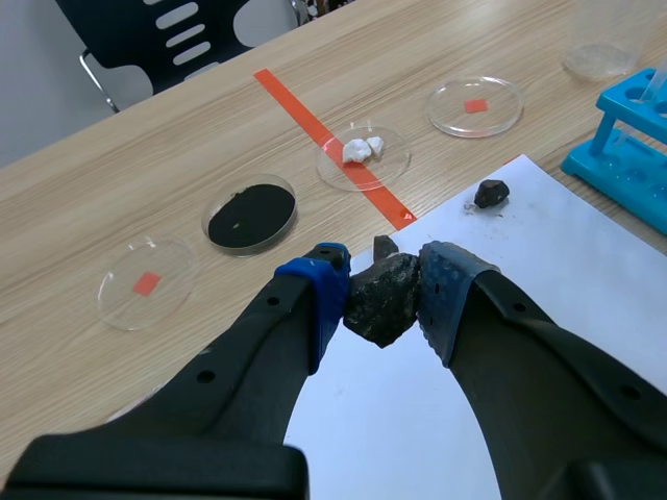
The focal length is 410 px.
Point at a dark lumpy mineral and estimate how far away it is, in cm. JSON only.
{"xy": [492, 192], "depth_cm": 32.7}
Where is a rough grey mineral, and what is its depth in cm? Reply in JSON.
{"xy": [383, 301], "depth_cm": 13.9}
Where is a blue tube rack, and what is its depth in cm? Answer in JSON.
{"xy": [631, 174], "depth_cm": 31.4}
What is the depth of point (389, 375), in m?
0.275
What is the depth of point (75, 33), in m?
0.935
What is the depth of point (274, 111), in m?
0.475
